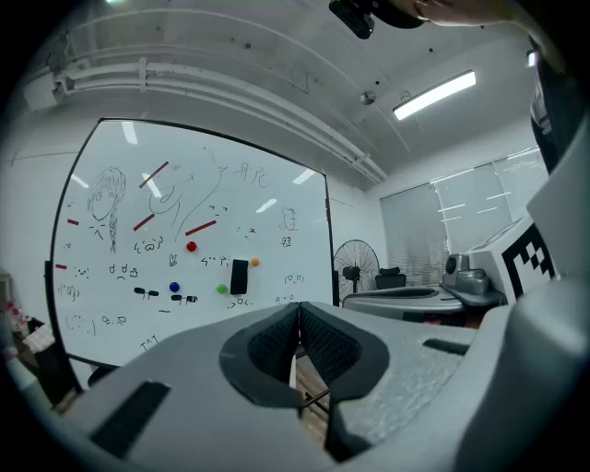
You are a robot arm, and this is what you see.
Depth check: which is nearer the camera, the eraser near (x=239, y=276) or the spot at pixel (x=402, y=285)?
The eraser near (x=239, y=276)
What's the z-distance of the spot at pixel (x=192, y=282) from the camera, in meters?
0.358 m
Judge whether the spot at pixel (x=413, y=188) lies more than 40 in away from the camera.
Yes
